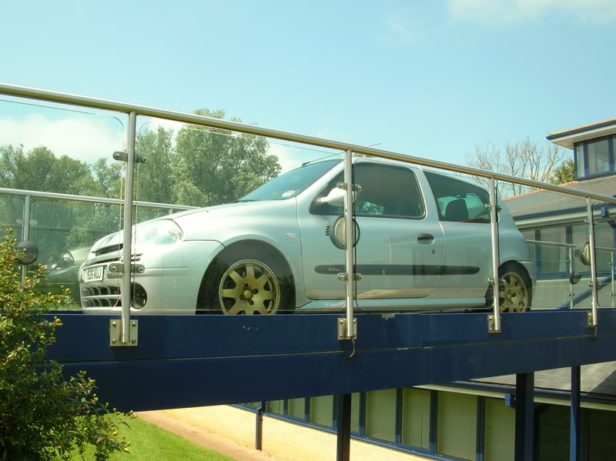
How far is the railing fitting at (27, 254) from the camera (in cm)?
485.0
